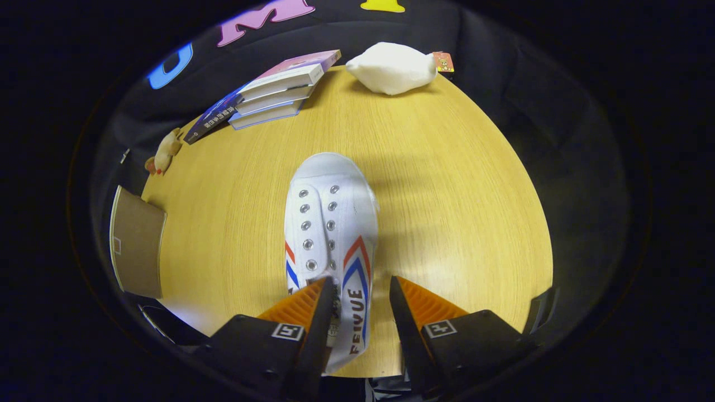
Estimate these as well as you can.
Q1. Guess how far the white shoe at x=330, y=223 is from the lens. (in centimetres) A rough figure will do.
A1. The camera is 16 cm from the white shoe at x=330, y=223.

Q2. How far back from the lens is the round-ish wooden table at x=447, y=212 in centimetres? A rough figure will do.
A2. It's roughly 19 cm from the lens.

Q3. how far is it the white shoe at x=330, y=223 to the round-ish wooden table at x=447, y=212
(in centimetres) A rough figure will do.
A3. 13 cm or so.

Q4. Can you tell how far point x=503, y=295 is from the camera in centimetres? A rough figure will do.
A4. Looks like 14 cm.

